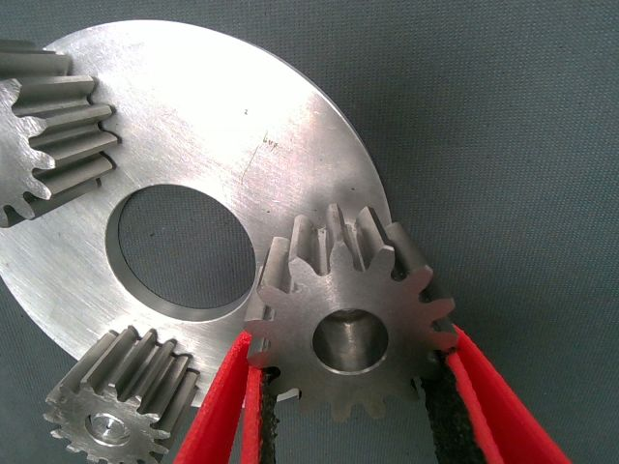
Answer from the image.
Query: nearer the camera? the spot at (173, 293) or the spot at (510, 169)
Result: spot at (510, 169)
Query: How far does the spot at (369, 310) lie from the point of view of this shot, in centimetres?
Result: 7.0
Query: How do the spot at (356, 248) and the spot at (77, 315) compare, which is closer to the camera?
Result: spot at (356, 248)
Query: Is the camera closer to the spot at (138, 397) than to the spot at (231, 408)?
Result: no
